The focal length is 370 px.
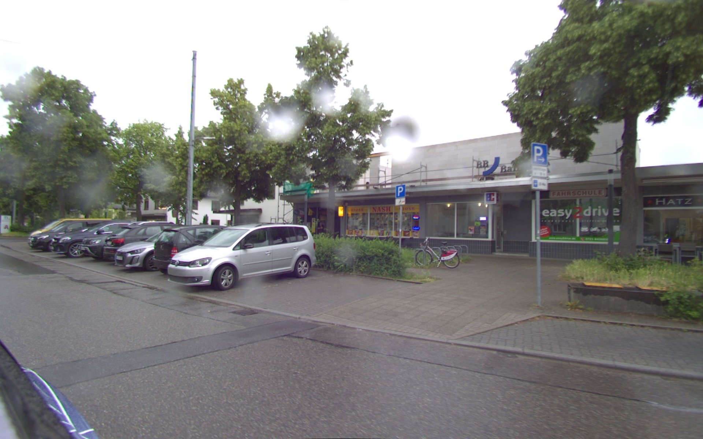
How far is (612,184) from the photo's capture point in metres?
13.8

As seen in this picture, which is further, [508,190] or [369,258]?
[508,190]

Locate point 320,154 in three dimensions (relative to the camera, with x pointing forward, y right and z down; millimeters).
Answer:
(17830, -1222, -3048)

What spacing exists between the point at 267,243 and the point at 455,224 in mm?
13600

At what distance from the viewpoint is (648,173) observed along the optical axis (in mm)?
14497

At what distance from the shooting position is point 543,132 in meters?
11.5

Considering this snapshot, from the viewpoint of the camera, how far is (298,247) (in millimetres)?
10959

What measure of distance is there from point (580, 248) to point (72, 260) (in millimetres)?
23656

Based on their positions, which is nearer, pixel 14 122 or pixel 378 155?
pixel 378 155

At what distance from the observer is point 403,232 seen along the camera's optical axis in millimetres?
23535

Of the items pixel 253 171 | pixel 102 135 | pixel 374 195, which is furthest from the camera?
pixel 102 135

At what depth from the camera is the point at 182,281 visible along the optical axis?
29.3 ft

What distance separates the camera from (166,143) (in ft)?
101

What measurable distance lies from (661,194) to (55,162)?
124ft

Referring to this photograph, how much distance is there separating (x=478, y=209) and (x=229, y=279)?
18866 millimetres

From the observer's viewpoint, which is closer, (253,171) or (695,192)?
(695,192)

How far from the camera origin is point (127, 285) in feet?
32.1

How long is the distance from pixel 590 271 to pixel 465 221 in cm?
1040

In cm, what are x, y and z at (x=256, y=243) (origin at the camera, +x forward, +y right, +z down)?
(1099, -269, 73)

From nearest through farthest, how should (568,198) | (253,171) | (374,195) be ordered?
(568,198), (374,195), (253,171)

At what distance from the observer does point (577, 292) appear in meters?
8.50

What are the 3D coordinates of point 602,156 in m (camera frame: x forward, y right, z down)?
(16.40, 11.51, -2.69)

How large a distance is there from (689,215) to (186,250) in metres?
24.2
